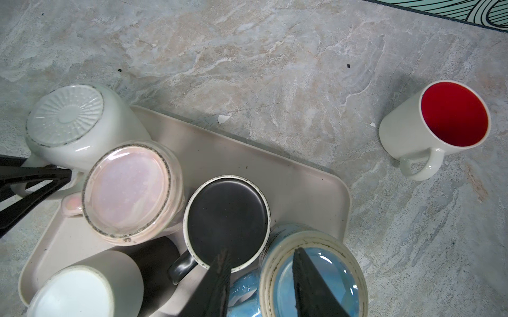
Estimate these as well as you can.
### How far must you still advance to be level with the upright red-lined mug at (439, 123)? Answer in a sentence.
Projected onto the approach axis, the distance from the fingertips to the upright red-lined mug at (439, 123) comes to 194 millimetres.

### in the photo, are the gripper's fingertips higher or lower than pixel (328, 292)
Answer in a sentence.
In the photo, the gripper's fingertips appear higher than pixel (328, 292).

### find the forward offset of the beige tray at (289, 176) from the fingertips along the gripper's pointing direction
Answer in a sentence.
The approach-axis offset between the TCP and the beige tray at (289, 176) is 172 millimetres.

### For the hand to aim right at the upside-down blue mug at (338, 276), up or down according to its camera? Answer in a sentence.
The gripper, to aim squarely at the upside-down blue mug at (338, 276), must move in the image down.

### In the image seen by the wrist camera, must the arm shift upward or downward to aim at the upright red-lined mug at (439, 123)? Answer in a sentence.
For the jaws to point directly at the upright red-lined mug at (439, 123), the camera frame direction is up.

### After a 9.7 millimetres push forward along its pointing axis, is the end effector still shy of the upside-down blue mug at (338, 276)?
yep

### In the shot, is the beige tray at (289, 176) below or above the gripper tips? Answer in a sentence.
In the shot, the beige tray at (289, 176) is above the gripper tips.

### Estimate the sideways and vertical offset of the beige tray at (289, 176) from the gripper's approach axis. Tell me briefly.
Shift 45 millimetres to the right and 60 millimetres down.

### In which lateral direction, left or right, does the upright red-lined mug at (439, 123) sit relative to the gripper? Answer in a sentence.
Aligning the TCP with the upright red-lined mug at (439, 123) requires a shift to the right.

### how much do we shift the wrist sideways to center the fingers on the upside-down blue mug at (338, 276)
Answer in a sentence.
The arm's lateral step to align the jaws with the upside-down blue mug at (338, 276) is 60 millimetres to the right.

